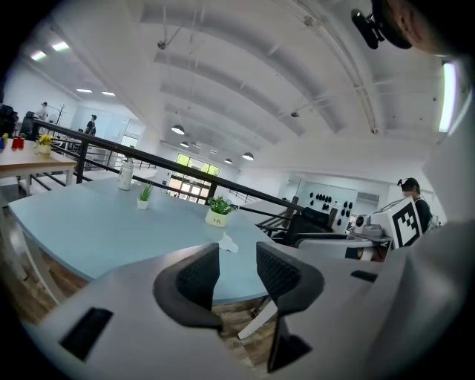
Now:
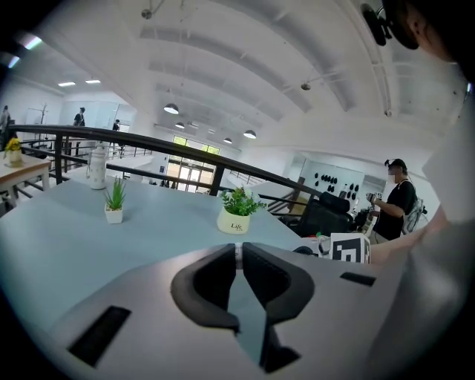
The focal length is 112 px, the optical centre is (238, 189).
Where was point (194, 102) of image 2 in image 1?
[198, 124]
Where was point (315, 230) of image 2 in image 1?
[295, 240]
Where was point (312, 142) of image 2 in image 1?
[305, 163]
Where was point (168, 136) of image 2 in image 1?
[173, 153]
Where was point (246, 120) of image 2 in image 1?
[245, 143]
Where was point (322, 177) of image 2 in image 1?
[317, 196]
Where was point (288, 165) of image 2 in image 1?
[283, 185]
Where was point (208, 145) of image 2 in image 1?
[210, 165]
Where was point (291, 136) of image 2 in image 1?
[286, 158]
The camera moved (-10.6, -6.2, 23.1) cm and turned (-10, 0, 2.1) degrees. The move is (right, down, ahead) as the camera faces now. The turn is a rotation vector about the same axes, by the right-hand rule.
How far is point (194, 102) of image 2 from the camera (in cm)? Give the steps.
Same point in image 1: (198, 124)
Lens distortion: too large to triangulate
Estimated depth ≈ 379.9 cm
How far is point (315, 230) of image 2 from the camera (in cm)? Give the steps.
Same point in image 1: (295, 240)
Lens distortion: too large to triangulate
Estimated depth ≈ 101.6 cm
